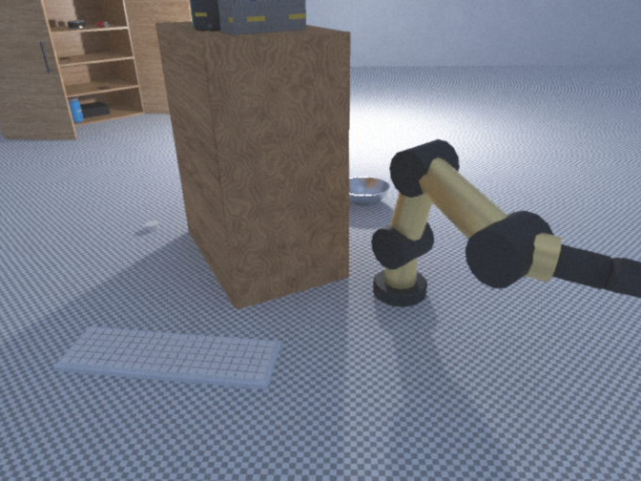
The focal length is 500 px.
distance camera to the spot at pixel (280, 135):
105.6cm
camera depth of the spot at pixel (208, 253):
133.7cm
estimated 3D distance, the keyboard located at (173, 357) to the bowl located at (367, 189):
98.8cm
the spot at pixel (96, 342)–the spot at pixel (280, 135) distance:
58.0cm
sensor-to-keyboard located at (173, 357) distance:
102.0cm
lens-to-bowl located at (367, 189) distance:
178.6cm
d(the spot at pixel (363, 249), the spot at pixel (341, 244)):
20.1cm
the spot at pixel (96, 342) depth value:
106.9cm
